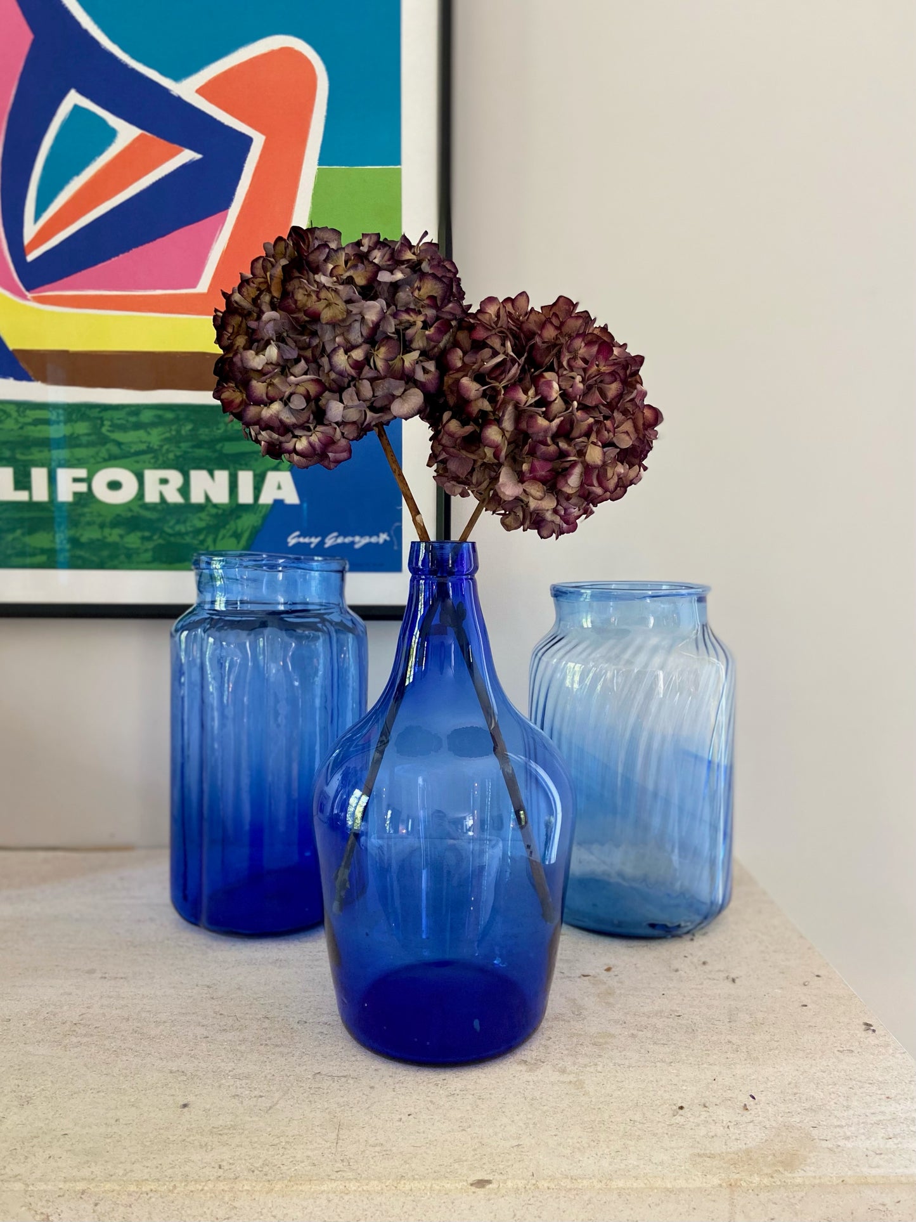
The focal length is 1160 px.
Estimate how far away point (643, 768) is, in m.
0.803
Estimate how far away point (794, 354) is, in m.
0.960
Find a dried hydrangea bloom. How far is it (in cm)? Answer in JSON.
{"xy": [333, 340], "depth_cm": 59.0}
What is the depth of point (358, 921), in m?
0.646
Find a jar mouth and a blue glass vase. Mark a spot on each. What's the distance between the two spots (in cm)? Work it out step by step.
Jar mouth: pixel (625, 590), depth ~ 79.0 cm
Blue glass vase: pixel (442, 839), depth ~ 63.2 cm
Difference in the image plane ~ 18.5 cm
Depth difference = 79.0 - 63.2 = 15.8 cm
Distance = sqrt(difference in the image plane**2 + depth difference**2) = sqrt(18.5**2 + 15.8**2) = 24.3 cm
